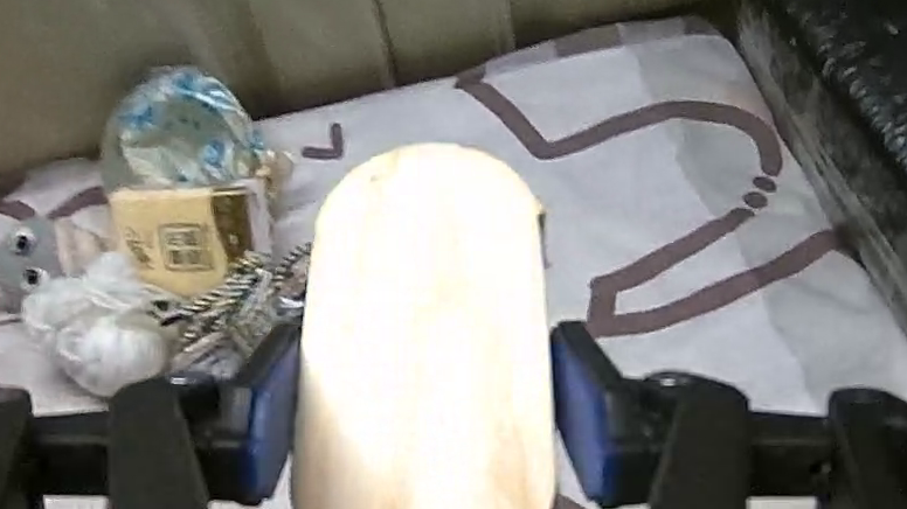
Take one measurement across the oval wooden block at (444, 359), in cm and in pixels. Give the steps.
Actual span ≈ 3.7 cm
Endpoints: (302, 359), (548, 359)
Span in pixels = 548 − 302 = 246 px
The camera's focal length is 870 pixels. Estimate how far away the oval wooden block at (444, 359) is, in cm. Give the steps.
Distance = focal length × actual span / span in pixels = 870 × 3.7 / 246 = 13.1 cm
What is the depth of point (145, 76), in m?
0.453
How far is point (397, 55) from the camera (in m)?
0.481
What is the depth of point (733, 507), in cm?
6.7
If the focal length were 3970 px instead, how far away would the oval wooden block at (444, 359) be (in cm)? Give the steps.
Distance = focal length × actual span / span in pixels = 3970 × 3.7 / 246 = 59.7 cm
